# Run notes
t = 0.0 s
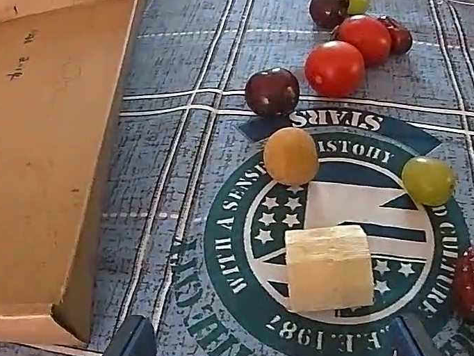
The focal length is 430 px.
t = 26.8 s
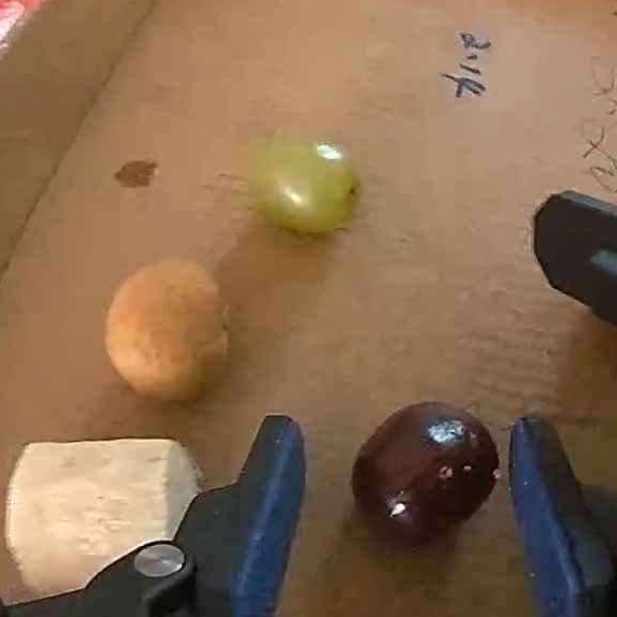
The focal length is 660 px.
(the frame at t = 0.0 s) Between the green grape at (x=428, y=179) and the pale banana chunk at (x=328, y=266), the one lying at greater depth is the green grape.
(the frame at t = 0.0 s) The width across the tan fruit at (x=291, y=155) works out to 0.025 m.
